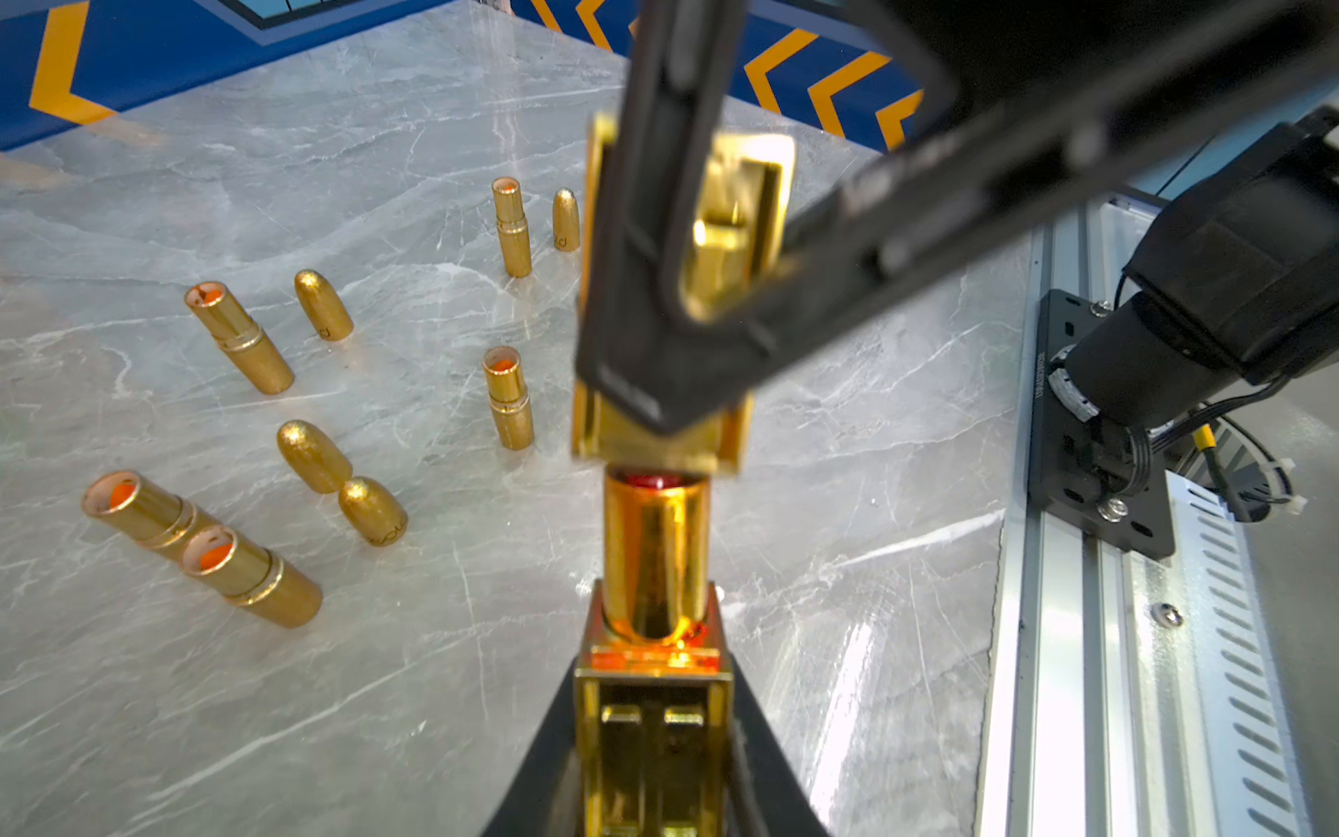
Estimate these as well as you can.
the square gold lipstick distance from viewpoint (m)	0.07
the round gold inner tube observed depth (m)	0.07
